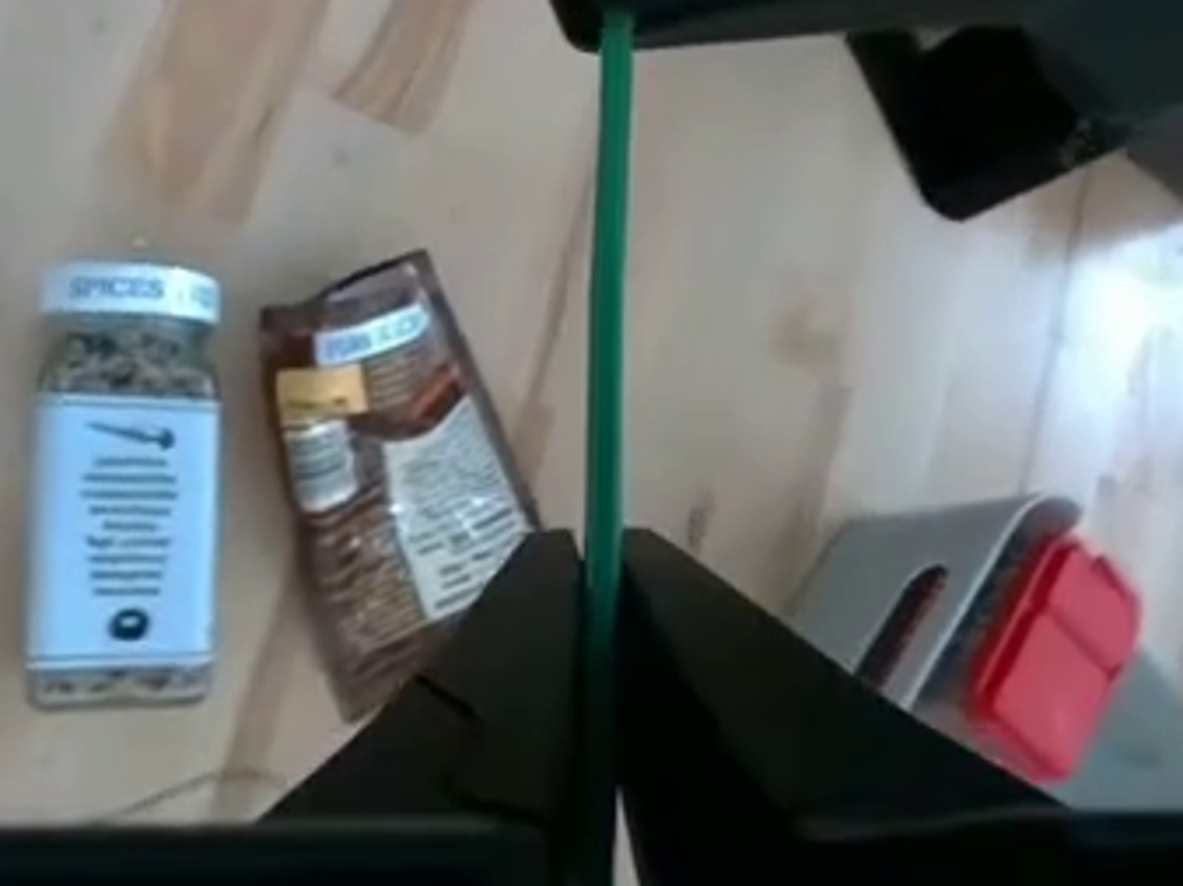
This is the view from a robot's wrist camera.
If someone looks at a mirrored copy of this photo, which side, left or right, should they search for the white-labelled spice jar?
=> right
If someone who confuses left with right were asked to point at the object on the left here, which would they point at, the white-labelled spice jar or the brown packet at 400,478?
=> the brown packet
